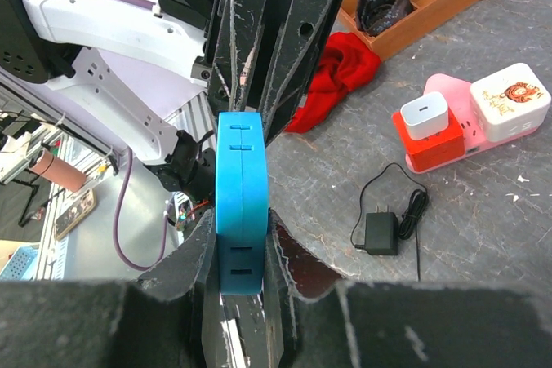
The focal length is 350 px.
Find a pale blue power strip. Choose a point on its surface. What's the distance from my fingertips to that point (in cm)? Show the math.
Where the fingertips would meet: pixel (243, 216), depth ≈ 15.0 cm
Pale blue power strip: pixel (240, 159), depth ≈ 11.8 cm
Ahead = object depth - fingertip depth = 11.8 - 15.0 = -3.2 cm
Right of the fingertips ≈ -0.1 cm
Down from the fingertips ≈ -2.2 cm
Total distance = √(ahead² + right² + down²) = √((-3.2)² + (-0.1)² + (-2.2)²) = 3.9 cm
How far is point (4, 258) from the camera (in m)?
1.48
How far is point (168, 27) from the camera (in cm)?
32.3
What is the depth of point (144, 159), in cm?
55.5
